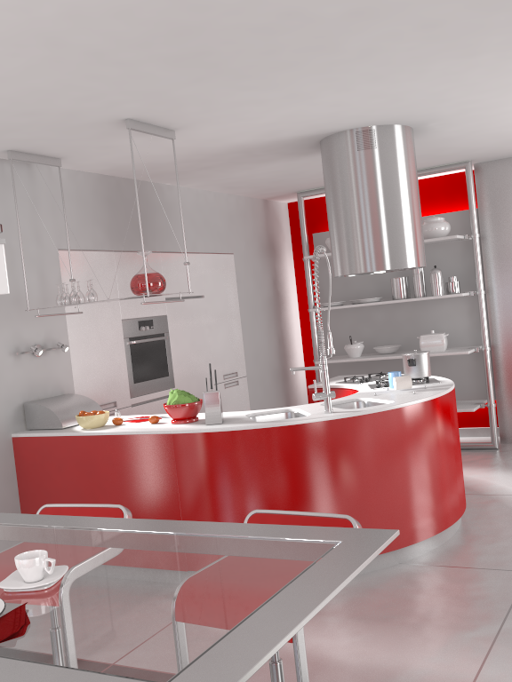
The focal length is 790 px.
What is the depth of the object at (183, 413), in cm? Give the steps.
Edges: (164, 408), (202, 404)
Real span ≈ 22.2 cm
Span in the image = √((202 - 164)² + (408 - 404)²) = 38 px
Depth = focal length × real span / span in the image = 790 × 22.2 / 38 = 461.5 cm
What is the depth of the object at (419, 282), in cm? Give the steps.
Edges: (417, 267), (419, 297)
Real span ≈ 27.6 cm
Span in the image = √((419 - 417)² + (297 - 267)²) = 30 px
Depth = focal length × real span / span in the image = 790 × 27.6 / 30 = 726.8 cm
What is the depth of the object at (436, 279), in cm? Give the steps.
Edges: (435, 267), (438, 296)
Real span ≈ 26.5 cm
Span in the image = √((438 - 435)² + (296 - 267)²) = 29 px
Depth = focal length × real span / span in the image = 790 × 26.5 / 29 = 721.9 cm
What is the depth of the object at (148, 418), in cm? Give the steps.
Edges: (123, 419), (168, 418)
Real span ≈ 27.5 cm
Span in the image = √((168 - 123)² + (419 - 418)²) = 45 px
Depth = focal length × real span / span in the image = 790 × 27.5 / 45 = 482.8 cm
